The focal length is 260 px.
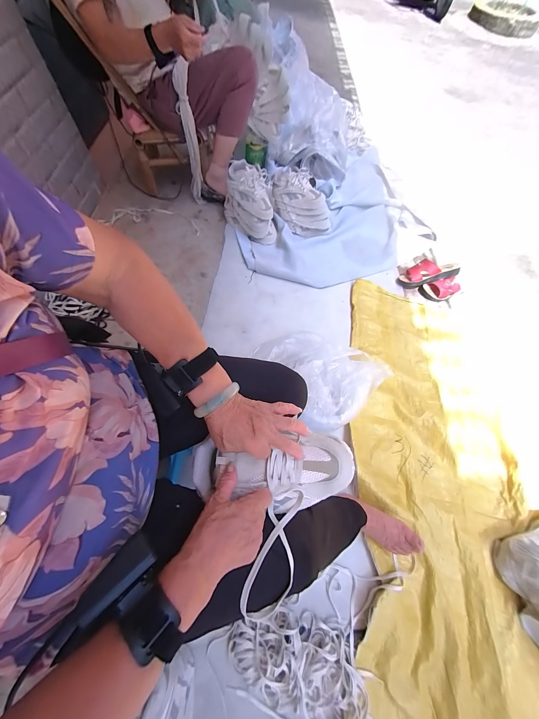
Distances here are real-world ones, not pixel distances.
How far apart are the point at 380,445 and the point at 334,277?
667 mm

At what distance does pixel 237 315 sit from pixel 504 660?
3.766ft

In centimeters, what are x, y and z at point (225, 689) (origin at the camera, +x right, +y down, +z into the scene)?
(-9.2, 68.6, 53.7)

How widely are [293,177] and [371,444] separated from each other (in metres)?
1.060

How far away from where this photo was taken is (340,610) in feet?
1.999

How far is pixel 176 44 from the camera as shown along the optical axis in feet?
2.420

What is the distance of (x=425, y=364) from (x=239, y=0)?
2566 mm

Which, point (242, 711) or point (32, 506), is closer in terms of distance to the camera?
point (32, 506)

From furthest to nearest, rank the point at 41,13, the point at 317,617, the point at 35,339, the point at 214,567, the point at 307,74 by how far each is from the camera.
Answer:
1. the point at 307,74
2. the point at 41,13
3. the point at 317,617
4. the point at 214,567
5. the point at 35,339

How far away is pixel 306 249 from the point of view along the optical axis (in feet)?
3.615

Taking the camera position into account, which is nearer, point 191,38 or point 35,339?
point 35,339

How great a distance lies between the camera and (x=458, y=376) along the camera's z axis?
937mm

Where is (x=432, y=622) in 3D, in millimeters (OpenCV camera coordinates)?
(388, 626, 614)

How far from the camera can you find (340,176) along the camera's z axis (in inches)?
50.26

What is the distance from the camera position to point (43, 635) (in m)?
0.239

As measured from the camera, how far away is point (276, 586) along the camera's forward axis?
12.96 inches

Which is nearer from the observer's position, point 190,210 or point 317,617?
point 317,617

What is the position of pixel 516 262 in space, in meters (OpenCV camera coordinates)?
(1.275, -0.503, 1.331)

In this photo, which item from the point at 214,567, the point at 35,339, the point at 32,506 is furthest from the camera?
the point at 214,567

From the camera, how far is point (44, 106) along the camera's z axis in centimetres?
84.2

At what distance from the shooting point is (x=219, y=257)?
106.8 centimetres

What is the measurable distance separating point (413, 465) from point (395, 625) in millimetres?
370

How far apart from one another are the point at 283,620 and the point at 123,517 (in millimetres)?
536
